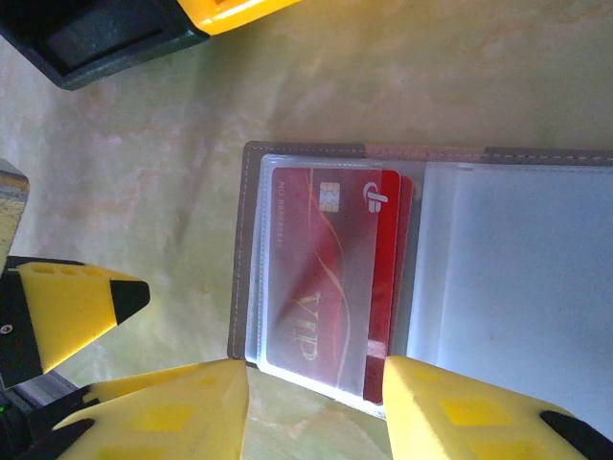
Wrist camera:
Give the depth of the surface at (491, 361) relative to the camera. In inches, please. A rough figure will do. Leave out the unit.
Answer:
5
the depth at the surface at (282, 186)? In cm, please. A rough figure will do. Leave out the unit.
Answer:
15
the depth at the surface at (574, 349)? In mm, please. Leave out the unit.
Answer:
104
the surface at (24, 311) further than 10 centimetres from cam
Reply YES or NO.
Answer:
YES
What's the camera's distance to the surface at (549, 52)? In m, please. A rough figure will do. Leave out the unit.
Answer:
0.11
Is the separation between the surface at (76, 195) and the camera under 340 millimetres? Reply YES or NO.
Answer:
YES
